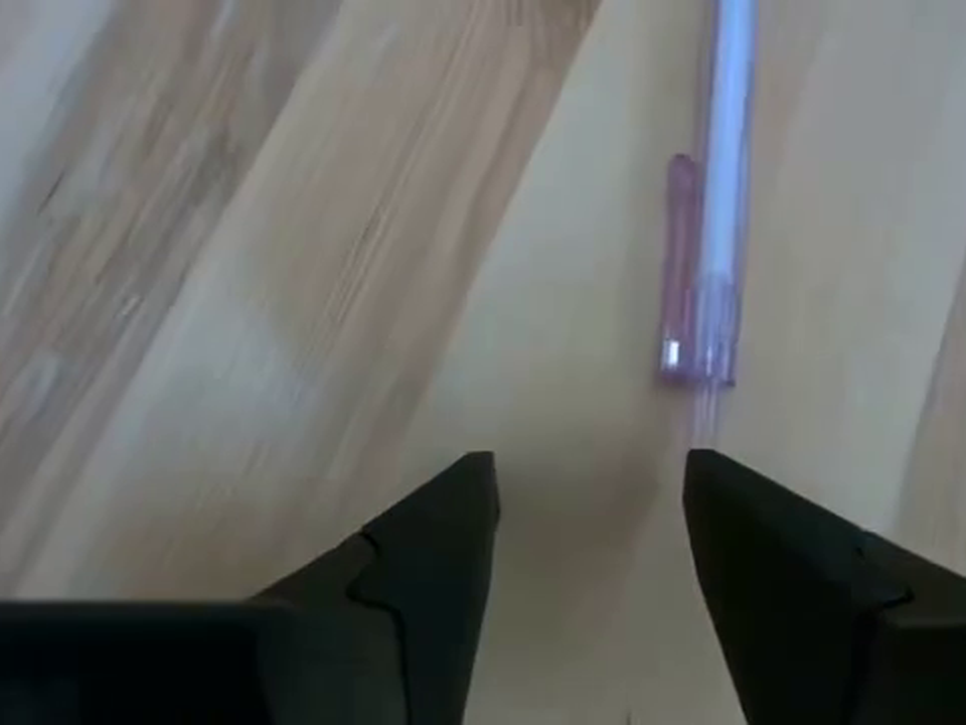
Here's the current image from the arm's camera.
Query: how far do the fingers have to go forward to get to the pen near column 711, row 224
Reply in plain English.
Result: The approach depth from the fingertips to the pen near column 711, row 224 is about 29 millimetres.
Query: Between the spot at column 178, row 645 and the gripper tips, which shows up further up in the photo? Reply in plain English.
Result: The gripper tips are further up in the photo.
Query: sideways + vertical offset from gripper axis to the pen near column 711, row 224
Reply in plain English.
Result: To line the gripper up with the pen near column 711, row 224 in its own frame, it should move 23 millimetres right and 39 millimetres up.
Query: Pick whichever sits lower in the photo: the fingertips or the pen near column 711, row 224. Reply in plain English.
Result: In the photo, the fingertips appear lower than the pen near column 711, row 224.
